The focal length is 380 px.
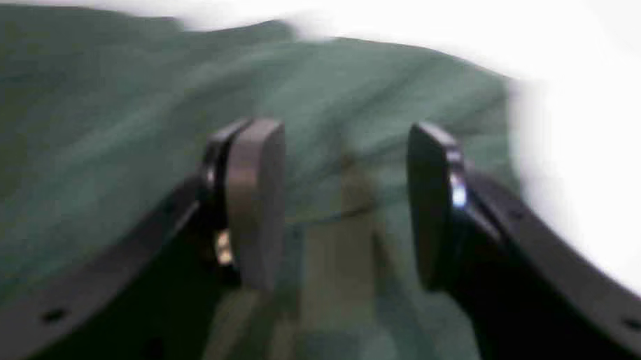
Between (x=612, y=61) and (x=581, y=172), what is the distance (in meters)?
0.076

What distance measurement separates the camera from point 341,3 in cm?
24.7

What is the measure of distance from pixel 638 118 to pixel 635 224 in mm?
64

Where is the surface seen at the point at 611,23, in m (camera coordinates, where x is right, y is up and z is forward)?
(0.183, 0.099, 0.230)

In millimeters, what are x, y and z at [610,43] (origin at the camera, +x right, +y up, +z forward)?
(180, 85, 227)

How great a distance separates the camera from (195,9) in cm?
25.5

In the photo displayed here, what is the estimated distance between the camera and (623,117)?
0.217 m

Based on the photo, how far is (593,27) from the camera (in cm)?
23.0

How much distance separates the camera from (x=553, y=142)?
0.712ft

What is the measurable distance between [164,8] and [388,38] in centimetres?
14.7

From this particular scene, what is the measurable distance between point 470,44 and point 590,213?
0.401 ft

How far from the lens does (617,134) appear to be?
0.215 meters

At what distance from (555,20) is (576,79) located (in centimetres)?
4.1

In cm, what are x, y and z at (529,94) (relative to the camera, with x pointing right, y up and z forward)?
(12.6, 5.2, 22.4)

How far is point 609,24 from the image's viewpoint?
23.0 cm

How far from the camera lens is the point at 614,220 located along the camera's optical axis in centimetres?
20.5

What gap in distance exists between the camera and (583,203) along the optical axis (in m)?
0.208
